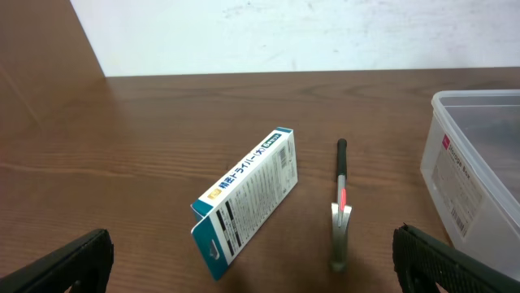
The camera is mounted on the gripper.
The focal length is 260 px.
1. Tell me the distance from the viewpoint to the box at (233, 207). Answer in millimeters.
230 mm
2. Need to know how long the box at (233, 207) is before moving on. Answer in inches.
5.7 in
